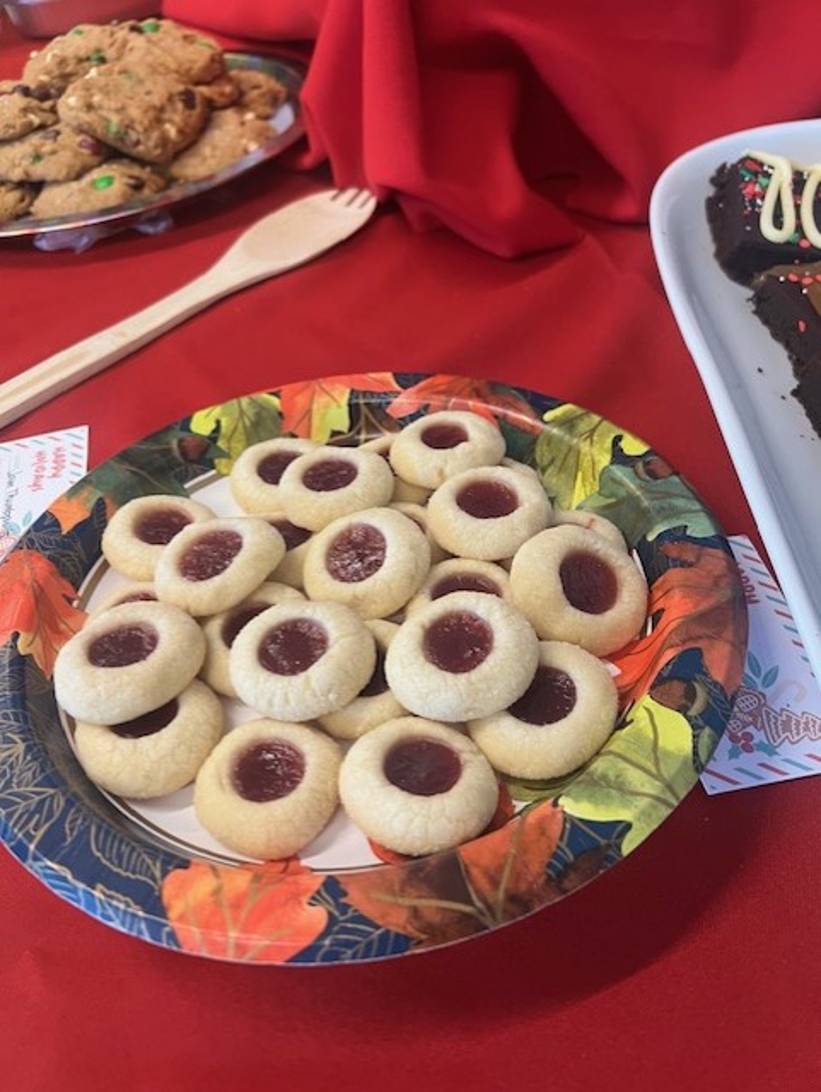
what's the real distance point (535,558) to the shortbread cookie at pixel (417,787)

Around 9.5 centimetres

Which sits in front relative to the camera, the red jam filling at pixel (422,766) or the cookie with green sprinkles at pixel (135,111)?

The red jam filling

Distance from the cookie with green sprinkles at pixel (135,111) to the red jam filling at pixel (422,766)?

Around 43.8 centimetres

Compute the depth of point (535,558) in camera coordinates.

Around 50.2 centimetres

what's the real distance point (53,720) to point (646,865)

Around 19.7 centimetres

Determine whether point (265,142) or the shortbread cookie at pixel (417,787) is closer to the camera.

The shortbread cookie at pixel (417,787)

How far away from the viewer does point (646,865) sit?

Around 46.7 centimetres

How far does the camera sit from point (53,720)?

Around 48.5 centimetres

